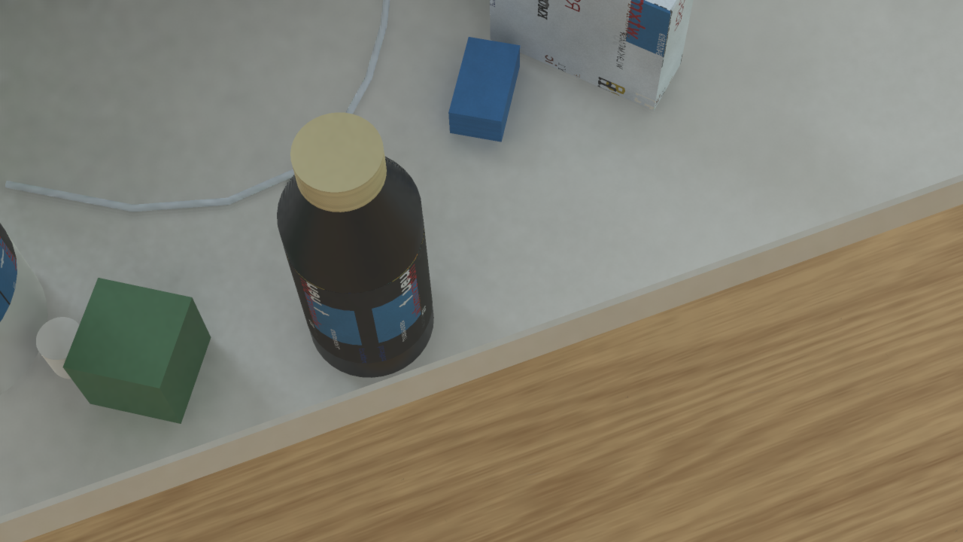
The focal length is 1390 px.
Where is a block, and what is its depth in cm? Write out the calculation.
Pixel: (484, 89)
Opposite edges: (472, 136), (495, 41)
Apparent size = √((495 − 472)² + (136 − 41)²) = 98 px
Physical size ≈ 4.3 cm
Distance from the camera = focal length × physical size ÷ apparent size = 1390 × 4.3 ÷ 98 = 61.0 cm
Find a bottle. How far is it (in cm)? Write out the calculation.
Pixel: (356, 248)
Opposite edges: (289, 264), (423, 225)
Apparent size = √((423 − 289)² + (264 − 225)²) = 140 px
Physical size ≈ 4.8 cm
Distance from the camera = focal length × physical size ÷ apparent size = 1390 × 4.8 ÷ 140 = 47.7 cm
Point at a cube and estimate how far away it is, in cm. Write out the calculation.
Pixel: (138, 350)
Opposite edges: (75, 336), (201, 364)
Apparent size = √((201 − 75)² + (364 − 336)²) = 129 px
Physical size ≈ 5.1 cm
Distance from the camera = focal length × physical size ÷ apparent size = 1390 × 5.1 ÷ 129 = 55.0 cm
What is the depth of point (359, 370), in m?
0.55
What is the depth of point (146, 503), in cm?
129.9
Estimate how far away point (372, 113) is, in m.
0.61
